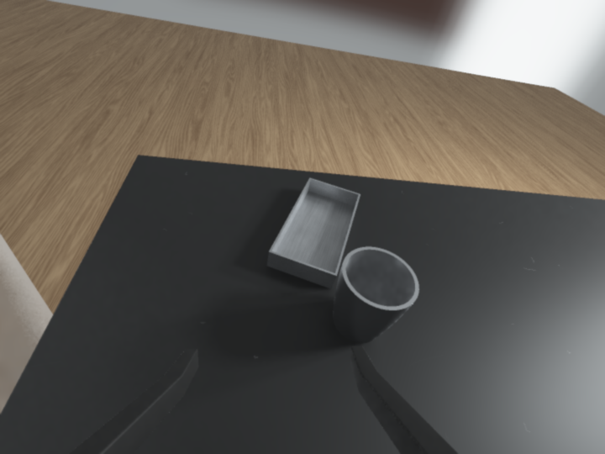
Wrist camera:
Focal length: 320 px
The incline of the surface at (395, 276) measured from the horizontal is 85°.
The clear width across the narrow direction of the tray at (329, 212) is 6.8 centimetres.
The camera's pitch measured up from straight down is 48°.
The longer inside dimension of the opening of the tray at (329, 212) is 14.7 centimetres.
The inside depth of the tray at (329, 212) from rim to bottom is 2.0 centimetres.
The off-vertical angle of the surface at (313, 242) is 90°.
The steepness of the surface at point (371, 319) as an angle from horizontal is 85°.
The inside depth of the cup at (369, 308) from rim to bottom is 6.1 centimetres.
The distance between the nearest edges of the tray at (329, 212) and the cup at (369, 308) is 1.2 centimetres.
